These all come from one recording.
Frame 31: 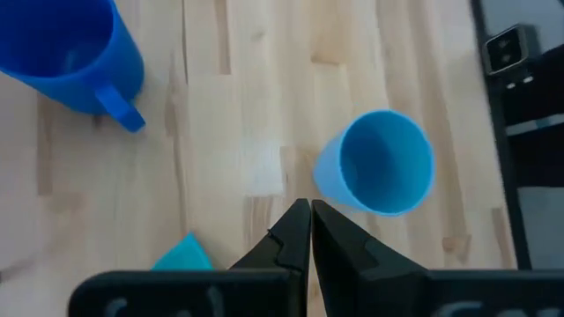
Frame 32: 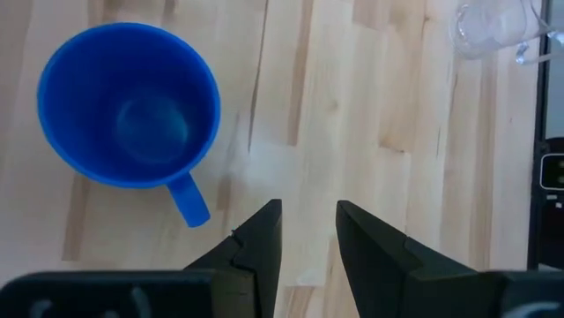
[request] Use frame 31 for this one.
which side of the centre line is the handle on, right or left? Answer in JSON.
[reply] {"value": "left"}
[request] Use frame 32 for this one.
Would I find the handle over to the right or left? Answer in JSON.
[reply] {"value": "left"}
